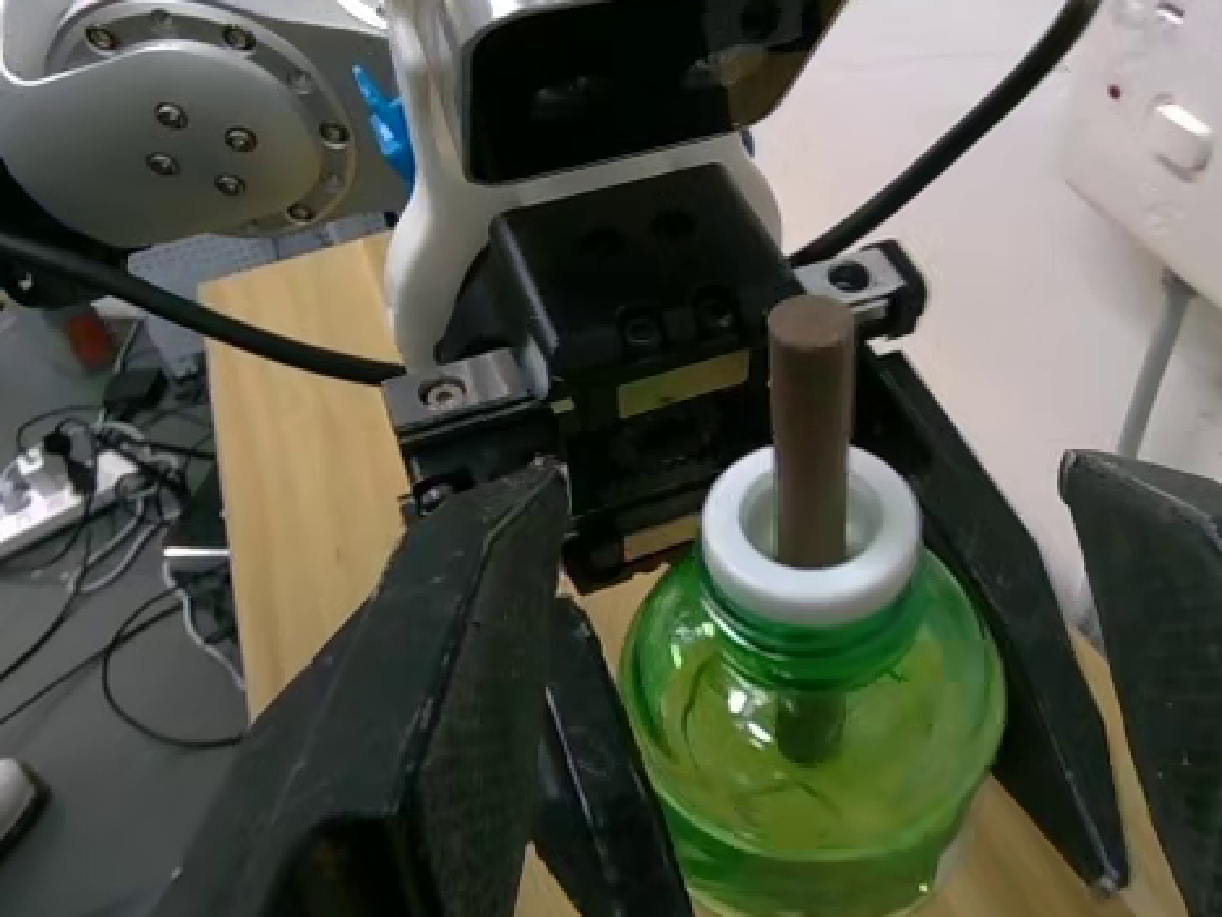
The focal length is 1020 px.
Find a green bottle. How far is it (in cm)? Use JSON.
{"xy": [818, 709], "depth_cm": 11.2}
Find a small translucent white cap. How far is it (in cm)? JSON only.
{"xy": [857, 586], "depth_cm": 10.4}
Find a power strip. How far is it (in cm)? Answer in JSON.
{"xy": [45, 508], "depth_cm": 126.2}
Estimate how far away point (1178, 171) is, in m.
0.240
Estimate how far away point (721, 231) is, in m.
0.147
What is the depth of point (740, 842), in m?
0.112
